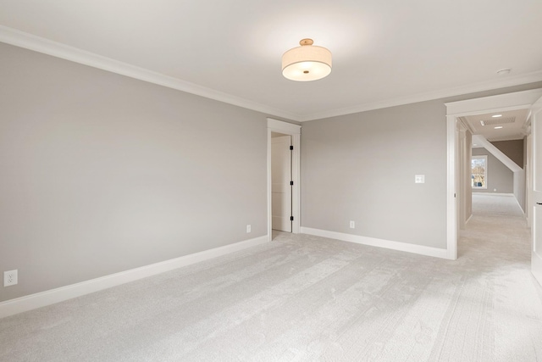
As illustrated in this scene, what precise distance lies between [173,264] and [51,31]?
2.64m

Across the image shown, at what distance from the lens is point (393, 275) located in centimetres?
315

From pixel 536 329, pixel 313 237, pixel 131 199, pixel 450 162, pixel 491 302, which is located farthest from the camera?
pixel 313 237

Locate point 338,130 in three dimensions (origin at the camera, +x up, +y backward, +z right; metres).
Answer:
(0.91, -4.95, 1.23)

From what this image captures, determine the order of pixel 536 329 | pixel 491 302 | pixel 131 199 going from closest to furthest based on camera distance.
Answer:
pixel 536 329, pixel 491 302, pixel 131 199

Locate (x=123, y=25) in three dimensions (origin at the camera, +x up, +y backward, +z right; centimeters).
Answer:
(124, -215, -118)

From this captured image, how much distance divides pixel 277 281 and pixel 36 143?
8.75 ft

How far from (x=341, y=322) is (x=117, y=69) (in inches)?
130

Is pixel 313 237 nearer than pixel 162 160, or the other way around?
pixel 162 160

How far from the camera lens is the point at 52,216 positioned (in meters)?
2.51

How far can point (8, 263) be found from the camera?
2297 millimetres

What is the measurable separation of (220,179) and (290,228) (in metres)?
2.18

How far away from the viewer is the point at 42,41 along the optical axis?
2.39m

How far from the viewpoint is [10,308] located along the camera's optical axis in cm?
229

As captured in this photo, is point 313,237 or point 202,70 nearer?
point 202,70

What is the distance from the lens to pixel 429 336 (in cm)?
196

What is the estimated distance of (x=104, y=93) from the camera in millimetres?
2838

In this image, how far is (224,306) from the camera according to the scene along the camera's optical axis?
243 centimetres

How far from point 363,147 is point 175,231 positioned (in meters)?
3.29

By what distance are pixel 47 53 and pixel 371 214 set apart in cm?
462

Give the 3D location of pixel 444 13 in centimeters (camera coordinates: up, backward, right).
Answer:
(124, -200, 128)

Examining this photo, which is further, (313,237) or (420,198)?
(313,237)

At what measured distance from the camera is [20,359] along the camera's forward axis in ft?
5.70
